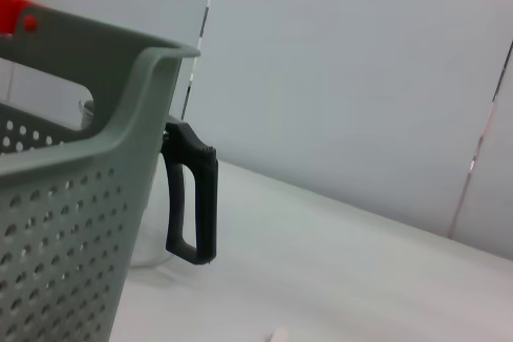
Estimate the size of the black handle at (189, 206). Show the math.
Physical size ≈ 10.4 cm
Endpoints: (189, 127), (189, 262)
Size in the image = 262 - 127 = 135 px
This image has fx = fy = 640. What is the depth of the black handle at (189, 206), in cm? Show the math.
Distance = focal length * physical size / size in the image = 640 * 10.4 / 135 = 49.3 cm
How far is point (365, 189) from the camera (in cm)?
82.4
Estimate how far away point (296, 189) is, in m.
0.834
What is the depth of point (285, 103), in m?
0.853
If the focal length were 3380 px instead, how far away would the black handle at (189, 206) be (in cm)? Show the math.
Distance = focal length * physical size / size in the image = 3380 * 10.4 / 135 = 260.4 cm
